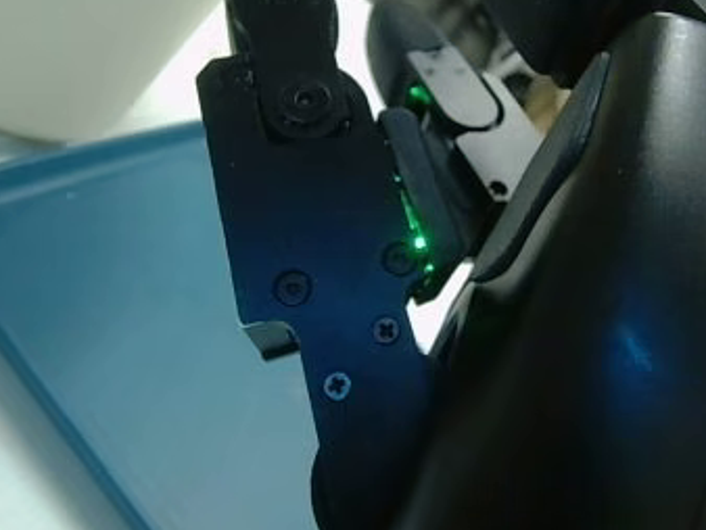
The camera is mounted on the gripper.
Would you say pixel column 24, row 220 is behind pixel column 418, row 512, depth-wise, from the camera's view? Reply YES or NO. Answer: YES.
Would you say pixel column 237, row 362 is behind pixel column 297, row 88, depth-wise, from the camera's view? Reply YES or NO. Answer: YES.
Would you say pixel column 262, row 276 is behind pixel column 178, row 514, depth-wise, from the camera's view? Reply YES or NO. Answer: NO.
